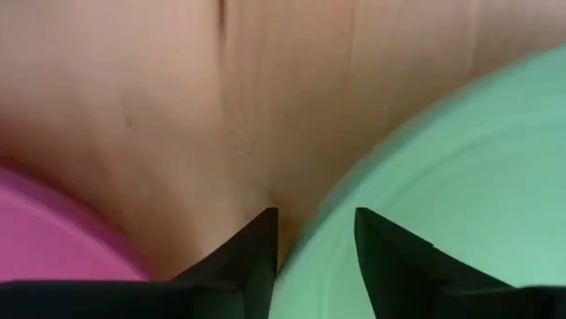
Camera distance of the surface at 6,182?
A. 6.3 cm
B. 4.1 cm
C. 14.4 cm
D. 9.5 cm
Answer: D
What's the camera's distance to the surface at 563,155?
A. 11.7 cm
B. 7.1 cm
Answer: A
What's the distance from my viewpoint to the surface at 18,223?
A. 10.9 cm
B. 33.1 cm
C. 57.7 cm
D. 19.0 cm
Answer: A
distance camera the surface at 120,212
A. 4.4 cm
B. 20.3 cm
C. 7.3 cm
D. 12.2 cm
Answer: D
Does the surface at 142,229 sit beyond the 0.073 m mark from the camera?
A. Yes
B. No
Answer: A
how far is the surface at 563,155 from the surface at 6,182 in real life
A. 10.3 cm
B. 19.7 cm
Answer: B
